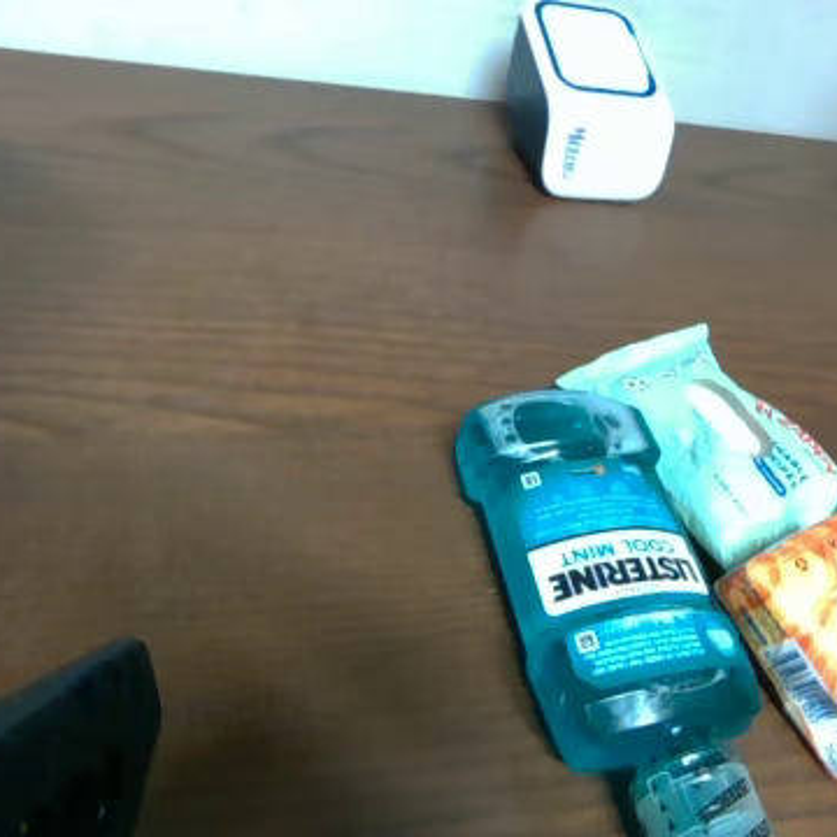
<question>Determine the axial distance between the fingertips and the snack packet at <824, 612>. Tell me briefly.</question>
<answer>Looks like 0.116 m.</answer>
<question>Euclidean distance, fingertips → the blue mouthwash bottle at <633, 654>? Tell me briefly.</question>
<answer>It measures 0.127 m.</answer>
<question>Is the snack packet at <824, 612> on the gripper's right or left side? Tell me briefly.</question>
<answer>The answer is right.</answer>
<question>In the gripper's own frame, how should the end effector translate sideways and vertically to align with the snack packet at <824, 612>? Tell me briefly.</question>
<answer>Shift 0.099 m right and 0.087 m down.</answer>
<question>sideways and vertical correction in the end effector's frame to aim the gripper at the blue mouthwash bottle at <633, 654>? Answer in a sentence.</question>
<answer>It's 0.035 m right and 0.081 m down in the gripper's frame.</answer>
